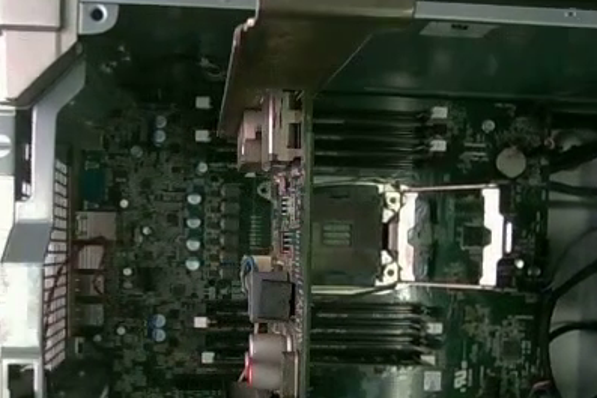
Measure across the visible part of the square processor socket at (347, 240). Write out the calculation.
Real span ≈ 6.3 cm
Endpoints: (347, 185), (347, 284)
Apparent span = 284 − 185 = 99 px
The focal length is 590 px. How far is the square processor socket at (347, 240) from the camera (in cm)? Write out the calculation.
Depth = focal length × real span ÷ apparent span = 590 × 6.3 ÷ 99 = 37.5 cm
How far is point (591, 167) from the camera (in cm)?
40.5
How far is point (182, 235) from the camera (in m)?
0.376
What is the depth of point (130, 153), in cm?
37.2
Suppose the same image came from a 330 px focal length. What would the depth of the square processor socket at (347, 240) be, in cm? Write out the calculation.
Depth = focal length × real span ÷ apparent span = 330 × 6.3 ÷ 99 = 21.0 cm
